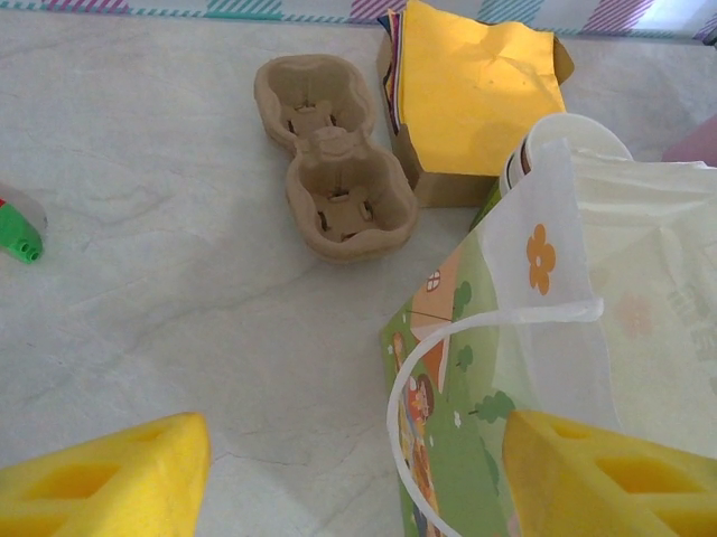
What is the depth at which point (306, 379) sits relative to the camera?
1.189 feet

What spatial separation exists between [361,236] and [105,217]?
0.23 metres

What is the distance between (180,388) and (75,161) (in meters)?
0.24

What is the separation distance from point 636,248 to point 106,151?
43.9 centimetres

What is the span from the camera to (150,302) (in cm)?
36.5

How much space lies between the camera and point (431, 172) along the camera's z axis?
401mm

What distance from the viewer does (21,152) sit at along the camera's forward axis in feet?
1.31

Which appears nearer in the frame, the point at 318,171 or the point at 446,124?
the point at 318,171

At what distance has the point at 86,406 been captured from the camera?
32.6 cm

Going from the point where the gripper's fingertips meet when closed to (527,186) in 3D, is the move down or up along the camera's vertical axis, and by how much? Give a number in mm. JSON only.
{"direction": "up", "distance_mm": 68}

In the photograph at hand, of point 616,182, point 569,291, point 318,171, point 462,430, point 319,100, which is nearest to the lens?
point 569,291

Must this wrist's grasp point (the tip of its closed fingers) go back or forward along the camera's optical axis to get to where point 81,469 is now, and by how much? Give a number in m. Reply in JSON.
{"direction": "back", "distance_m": 0.023}

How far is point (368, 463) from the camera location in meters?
0.34

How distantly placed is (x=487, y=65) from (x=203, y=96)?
1.017 ft

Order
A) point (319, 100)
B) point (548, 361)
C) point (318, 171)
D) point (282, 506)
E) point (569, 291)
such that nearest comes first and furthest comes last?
point (569, 291) → point (548, 361) → point (282, 506) → point (318, 171) → point (319, 100)

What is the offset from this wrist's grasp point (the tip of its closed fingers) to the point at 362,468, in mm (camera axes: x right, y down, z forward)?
(7, 120, 250)

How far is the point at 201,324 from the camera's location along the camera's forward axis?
36.5 centimetres

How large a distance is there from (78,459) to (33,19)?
22.53 inches

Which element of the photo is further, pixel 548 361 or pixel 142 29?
pixel 142 29

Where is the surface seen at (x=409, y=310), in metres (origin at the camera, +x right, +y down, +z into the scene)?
(0.041, 0.029, 0.318)

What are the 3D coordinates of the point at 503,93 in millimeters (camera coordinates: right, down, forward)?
(167, -195, 481)

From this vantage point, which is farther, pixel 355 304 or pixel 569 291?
pixel 355 304

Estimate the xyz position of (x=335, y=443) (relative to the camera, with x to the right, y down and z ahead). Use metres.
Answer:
(-0.013, 0.137, 0.347)

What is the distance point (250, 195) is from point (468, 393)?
0.29 meters

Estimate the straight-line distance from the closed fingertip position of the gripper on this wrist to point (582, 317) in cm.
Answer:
7.7

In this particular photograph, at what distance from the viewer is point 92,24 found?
18.64 inches

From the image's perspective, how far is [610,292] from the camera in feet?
0.86
